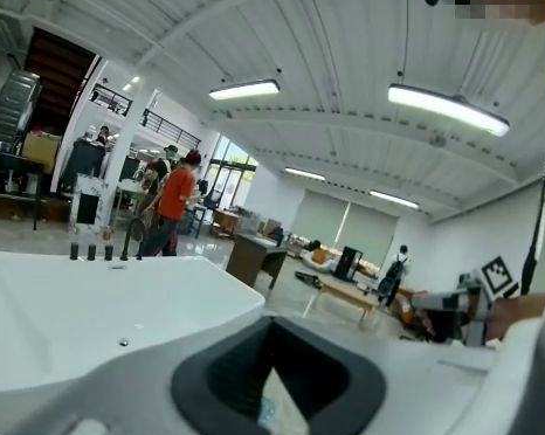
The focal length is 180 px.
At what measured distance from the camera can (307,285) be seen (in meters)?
3.59

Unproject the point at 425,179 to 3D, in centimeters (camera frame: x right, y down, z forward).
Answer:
(321.7, -85.5, 307.3)

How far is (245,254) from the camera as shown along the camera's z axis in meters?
2.21

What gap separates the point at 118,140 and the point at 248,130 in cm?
286.6

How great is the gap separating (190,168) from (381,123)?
8.605ft

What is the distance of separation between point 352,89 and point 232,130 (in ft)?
10.61

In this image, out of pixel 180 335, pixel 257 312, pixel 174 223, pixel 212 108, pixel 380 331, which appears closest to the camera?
pixel 180 335

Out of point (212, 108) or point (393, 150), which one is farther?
point (212, 108)

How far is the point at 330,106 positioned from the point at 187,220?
3783mm

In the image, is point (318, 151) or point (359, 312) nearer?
point (359, 312)

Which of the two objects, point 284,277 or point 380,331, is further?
point 284,277

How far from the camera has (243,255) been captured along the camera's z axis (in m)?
2.21

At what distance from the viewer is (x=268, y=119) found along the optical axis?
299.3 centimetres

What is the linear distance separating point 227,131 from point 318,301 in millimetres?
4415

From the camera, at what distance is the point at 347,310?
2.91 meters

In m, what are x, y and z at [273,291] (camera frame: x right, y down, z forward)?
(0.016, 1.222, 2.743)

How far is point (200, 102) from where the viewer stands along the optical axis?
3.33 m

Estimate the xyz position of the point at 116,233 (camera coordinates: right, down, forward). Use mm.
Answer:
(-2655, 225, 2384)

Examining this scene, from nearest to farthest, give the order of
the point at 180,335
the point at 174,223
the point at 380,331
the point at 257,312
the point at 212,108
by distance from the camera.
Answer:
the point at 180,335, the point at 257,312, the point at 174,223, the point at 380,331, the point at 212,108

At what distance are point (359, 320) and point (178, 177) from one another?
3486 mm

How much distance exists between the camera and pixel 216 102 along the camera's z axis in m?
3.20

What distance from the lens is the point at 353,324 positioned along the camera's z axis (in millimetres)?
2396

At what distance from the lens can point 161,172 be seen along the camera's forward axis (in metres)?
2.50
